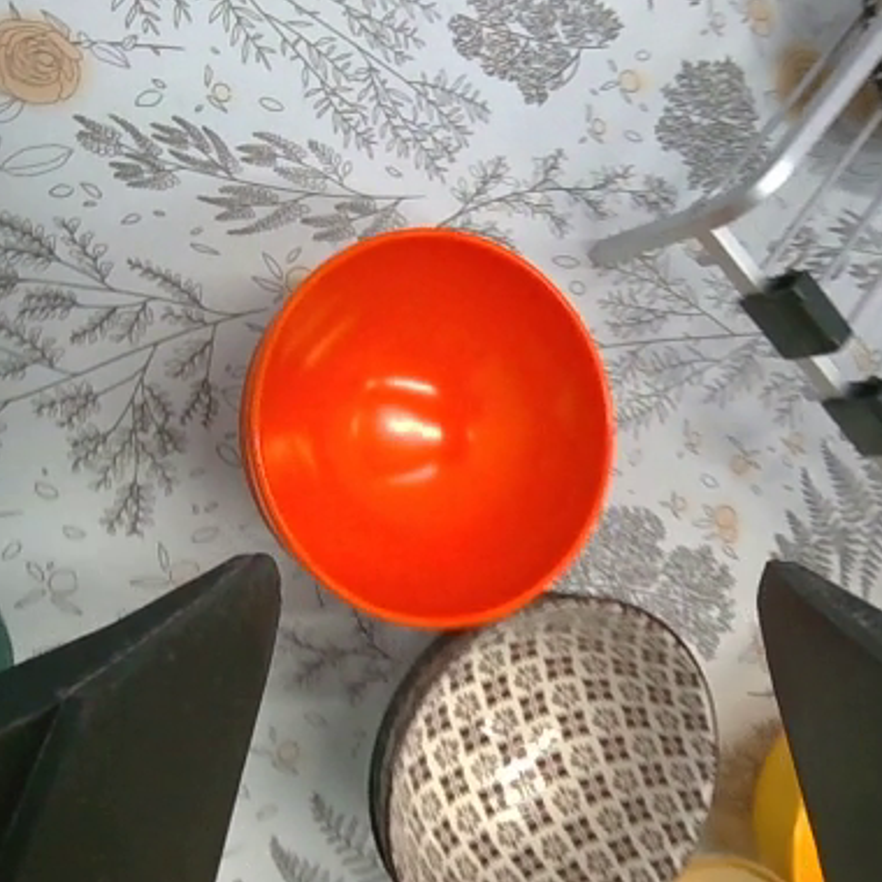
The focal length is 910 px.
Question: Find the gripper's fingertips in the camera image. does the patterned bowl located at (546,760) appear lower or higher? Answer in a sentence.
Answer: The patterned bowl located at (546,760) is lower in the camera image.

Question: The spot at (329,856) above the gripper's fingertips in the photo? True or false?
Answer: False.

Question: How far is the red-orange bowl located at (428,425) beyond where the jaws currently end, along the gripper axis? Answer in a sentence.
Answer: The remaining forward travel before the fingers are even with the red-orange bowl located at (428,425) is 12.2 cm.

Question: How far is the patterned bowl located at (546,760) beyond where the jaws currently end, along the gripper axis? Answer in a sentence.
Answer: The remaining forward travel before the fingers are even with the patterned bowl located at (546,760) is 4.7 cm.

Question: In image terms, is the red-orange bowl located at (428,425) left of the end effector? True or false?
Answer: true

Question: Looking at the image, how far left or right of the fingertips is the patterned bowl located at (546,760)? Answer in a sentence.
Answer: I need to move sideways to line up with the patterned bowl located at (546,760), and the move is 0.9 cm right.

